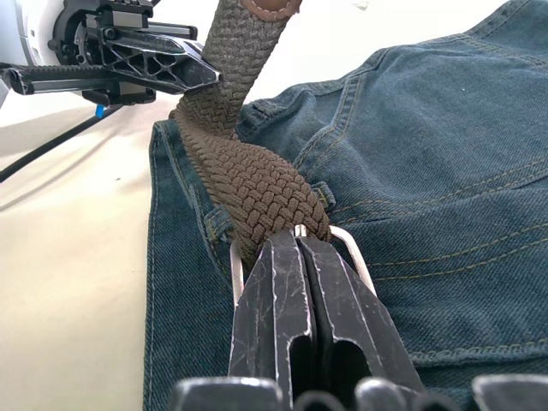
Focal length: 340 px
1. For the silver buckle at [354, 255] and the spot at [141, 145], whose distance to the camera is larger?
the spot at [141, 145]
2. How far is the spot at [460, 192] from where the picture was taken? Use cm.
roughly 14.8 cm
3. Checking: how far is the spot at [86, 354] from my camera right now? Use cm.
roughly 13.2 cm
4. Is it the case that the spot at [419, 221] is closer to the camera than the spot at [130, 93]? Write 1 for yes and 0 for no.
1
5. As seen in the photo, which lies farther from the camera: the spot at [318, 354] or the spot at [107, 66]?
the spot at [107, 66]
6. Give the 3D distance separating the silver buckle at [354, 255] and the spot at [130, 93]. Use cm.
roughly 16.8 cm
